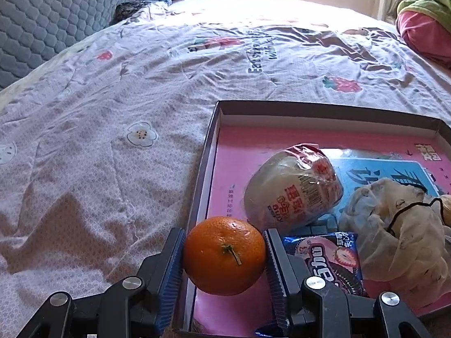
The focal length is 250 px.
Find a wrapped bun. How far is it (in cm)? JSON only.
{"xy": [292, 192], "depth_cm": 14.6}
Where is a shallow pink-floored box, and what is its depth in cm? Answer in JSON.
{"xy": [208, 151], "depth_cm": 20.8}
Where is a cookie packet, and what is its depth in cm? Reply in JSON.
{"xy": [326, 259], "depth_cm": 12.8}
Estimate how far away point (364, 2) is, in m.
2.064
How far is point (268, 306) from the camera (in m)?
0.130
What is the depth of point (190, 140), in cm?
25.4
